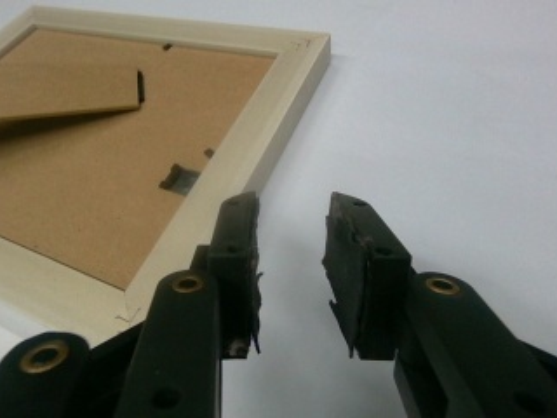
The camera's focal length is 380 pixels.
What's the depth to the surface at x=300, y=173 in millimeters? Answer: approximately 189 mm
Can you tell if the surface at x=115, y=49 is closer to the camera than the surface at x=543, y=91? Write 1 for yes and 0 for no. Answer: 0
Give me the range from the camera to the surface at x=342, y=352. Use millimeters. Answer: approximately 139 mm
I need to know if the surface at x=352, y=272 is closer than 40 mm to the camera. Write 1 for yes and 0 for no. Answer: 0
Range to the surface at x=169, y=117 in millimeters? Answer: approximately 204 mm
